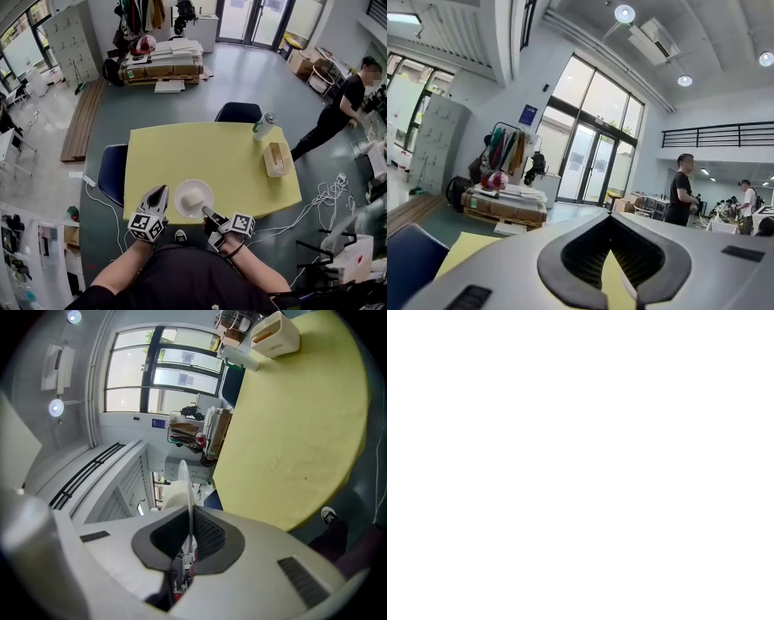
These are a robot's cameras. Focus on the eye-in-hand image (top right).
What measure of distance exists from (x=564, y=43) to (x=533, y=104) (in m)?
2.237

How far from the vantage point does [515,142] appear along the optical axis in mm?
2439

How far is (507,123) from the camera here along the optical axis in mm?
2743

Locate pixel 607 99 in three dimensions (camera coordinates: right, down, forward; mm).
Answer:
(887, -1909, 4140)

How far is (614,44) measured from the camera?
3557mm

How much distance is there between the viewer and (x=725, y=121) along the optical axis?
2.560 m

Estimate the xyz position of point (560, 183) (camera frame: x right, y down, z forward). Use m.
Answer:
(-0.552, 0.800, 3.602)

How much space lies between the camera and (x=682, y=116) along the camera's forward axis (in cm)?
421.3

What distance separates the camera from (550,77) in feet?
10.175

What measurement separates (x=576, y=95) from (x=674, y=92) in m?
4.852

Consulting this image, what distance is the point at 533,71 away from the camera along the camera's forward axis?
2.908 metres

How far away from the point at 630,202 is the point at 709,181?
566.0 centimetres

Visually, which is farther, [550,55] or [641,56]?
[641,56]

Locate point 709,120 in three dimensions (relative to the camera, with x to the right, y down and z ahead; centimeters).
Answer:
(461.7, -127.3, 311.4)

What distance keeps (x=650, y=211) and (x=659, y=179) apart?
2.167 meters

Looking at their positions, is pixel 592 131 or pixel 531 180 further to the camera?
pixel 592 131

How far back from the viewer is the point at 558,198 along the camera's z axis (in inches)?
139.56

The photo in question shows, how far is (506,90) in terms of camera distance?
8.811 feet

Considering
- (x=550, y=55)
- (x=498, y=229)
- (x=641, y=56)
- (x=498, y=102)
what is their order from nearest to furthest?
(x=498, y=229)
(x=498, y=102)
(x=550, y=55)
(x=641, y=56)

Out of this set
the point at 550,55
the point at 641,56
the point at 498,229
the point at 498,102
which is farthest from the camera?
the point at 641,56

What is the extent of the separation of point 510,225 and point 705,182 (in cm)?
848.1

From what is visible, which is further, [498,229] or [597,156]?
[597,156]

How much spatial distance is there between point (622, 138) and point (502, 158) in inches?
142.51
